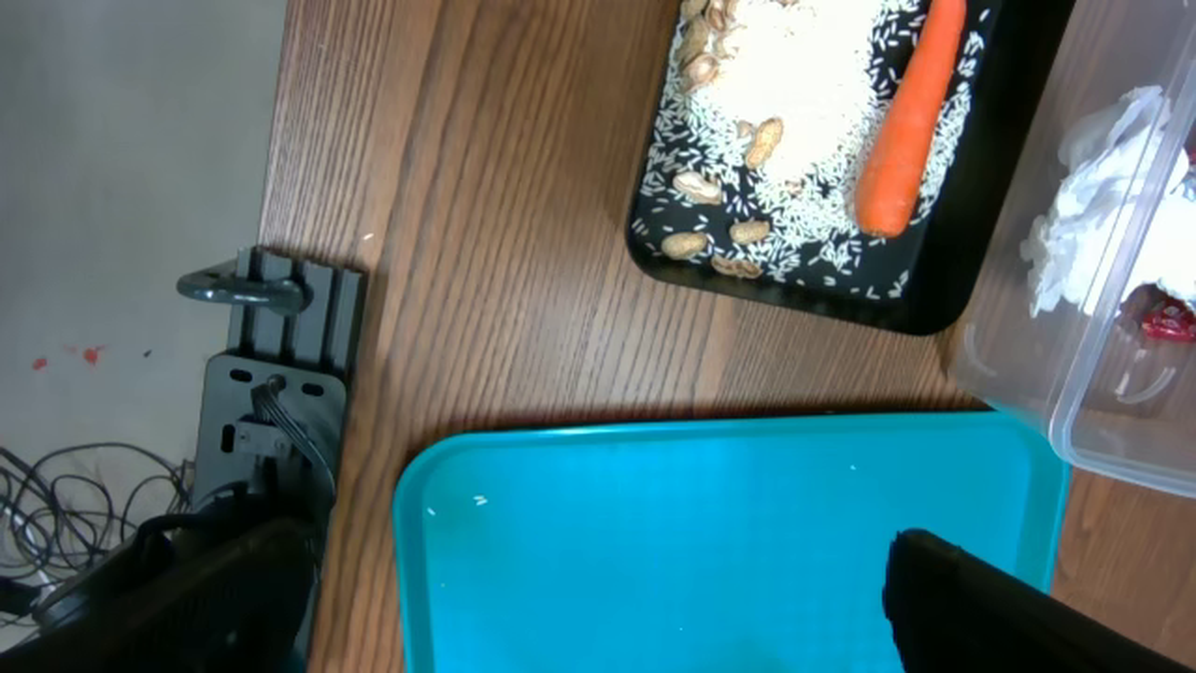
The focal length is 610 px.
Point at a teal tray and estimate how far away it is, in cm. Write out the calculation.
Pixel: (658, 548)
Edge pixels: (398, 556), (1055, 538)
Apparent span = √((1055 - 398)² + (556 - 538)²) = 657 px
True span ≈ 41.5 cm
Depth = focal length · true span / apparent span = 610 · 41.5 / 657 = 38.5 cm
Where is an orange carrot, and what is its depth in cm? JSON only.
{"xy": [890, 180], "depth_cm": 31.0}
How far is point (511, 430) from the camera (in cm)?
35.1
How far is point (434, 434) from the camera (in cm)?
34.8
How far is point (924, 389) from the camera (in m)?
0.371
